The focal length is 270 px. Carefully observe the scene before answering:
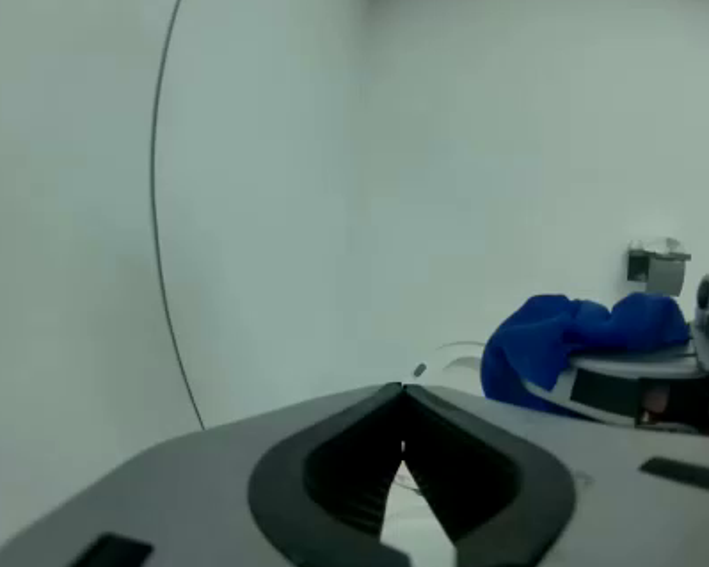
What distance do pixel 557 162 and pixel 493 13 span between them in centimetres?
65.8

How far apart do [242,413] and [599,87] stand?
1492mm

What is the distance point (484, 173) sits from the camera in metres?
0.745

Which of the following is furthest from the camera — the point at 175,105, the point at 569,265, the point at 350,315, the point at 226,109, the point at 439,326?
the point at 350,315

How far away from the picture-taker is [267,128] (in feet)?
2.033

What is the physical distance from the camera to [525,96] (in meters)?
0.636

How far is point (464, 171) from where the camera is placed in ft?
2.542

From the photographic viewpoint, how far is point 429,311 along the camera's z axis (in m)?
0.893

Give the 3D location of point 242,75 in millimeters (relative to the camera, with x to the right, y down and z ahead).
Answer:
(-277, -465, 502)

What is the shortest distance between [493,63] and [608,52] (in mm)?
428

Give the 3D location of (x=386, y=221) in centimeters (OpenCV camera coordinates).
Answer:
(11.1, -22.2, 93.2)

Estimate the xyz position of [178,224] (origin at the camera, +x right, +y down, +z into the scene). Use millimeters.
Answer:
(-353, -108, 493)

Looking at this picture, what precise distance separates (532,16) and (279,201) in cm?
111.5

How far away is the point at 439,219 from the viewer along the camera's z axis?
33.00 inches

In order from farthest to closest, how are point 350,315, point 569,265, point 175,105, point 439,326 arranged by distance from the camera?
1. point 350,315
2. point 439,326
3. point 569,265
4. point 175,105

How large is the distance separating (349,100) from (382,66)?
0.227 meters

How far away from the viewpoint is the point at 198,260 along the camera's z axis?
21.92 inches

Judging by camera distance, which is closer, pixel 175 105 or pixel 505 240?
pixel 175 105

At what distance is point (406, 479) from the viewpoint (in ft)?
2.020

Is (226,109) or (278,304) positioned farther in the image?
(278,304)

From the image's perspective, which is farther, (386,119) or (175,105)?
(386,119)

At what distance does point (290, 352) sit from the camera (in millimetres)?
865

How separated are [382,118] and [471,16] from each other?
55.2 centimetres
